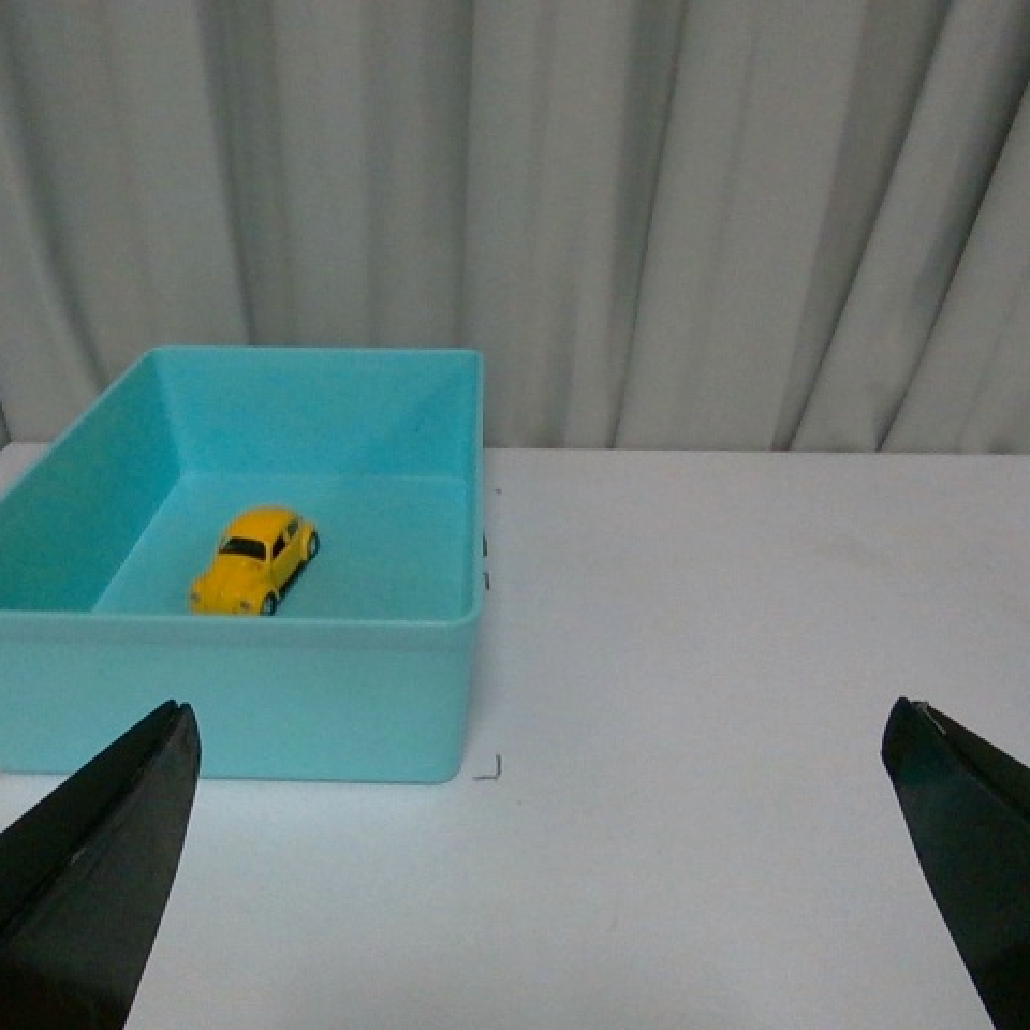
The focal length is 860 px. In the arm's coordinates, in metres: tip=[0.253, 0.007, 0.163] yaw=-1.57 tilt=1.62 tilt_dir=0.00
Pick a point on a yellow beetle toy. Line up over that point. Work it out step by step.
Yellow beetle toy: pixel (258, 563)
Spot straight below the gripper: below the image
Error right in the image: about -0.114 m
Error up in the image: about 0.347 m
Image right, in the arm's axes = (cos(yaw), sin(yaw)) = (cos(-1.57), sin(-1.57)) = (0.001, -1.000)
Image up, in the arm's axes = (-sin(yaw), cos(yaw)) = (1.000, 0.001)
Move = error right * image right + error up * image up = -0.114 * (0.001, -1.000) + 0.347 * (1.000, 0.001) = (0.347, 0.114) m
Goal = tip + move = (0.253, 0.007) + (0.347, 0.114) = (0.600, 0.121) m
Length of the move = sqrt(0.347^2 + 0.114^2) = 0.365 m
Lined up before moving (within 0.02 m)? 0.365 >= 0.02, so no
